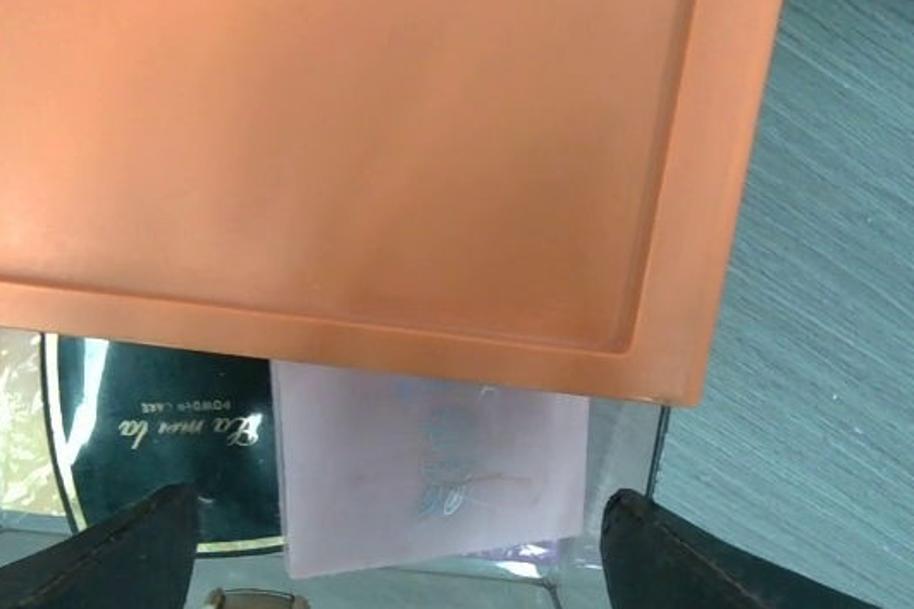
If the orange lid and the flat pink palette swapped places, would the orange lid end up farther right in the picture? Format: JSON
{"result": "yes"}
Would the horizontal pixel coordinate of the centre be smaller than that of the orange lid? Format: JSON
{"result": "no"}
If objects in the photo were listed from top to bottom, which of the orange lid or the flat pink palette would come later? Format: JSON
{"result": "the flat pink palette"}
Turn the image a quarter turn counterclockwise. Which of the flat pink palette or the orange lid would then be further right? Format: JSON
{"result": "the flat pink palette"}
